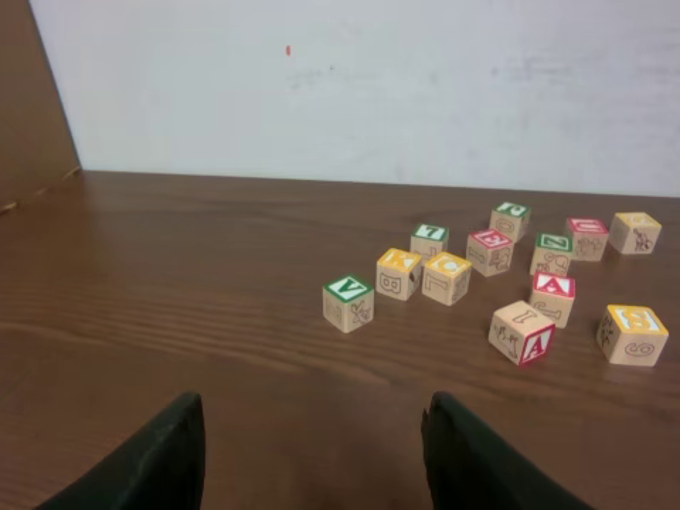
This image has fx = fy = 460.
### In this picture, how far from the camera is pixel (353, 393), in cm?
The depth is 31.3 centimeters.

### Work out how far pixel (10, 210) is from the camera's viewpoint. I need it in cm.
Roughly 57.5 centimeters from the viewpoint.

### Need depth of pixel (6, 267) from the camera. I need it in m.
Somewhere near 0.458 meters.

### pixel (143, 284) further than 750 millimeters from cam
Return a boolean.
false

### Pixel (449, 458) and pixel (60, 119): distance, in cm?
The distance is about 74.5 centimeters.

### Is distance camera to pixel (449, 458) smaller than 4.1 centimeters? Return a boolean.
false

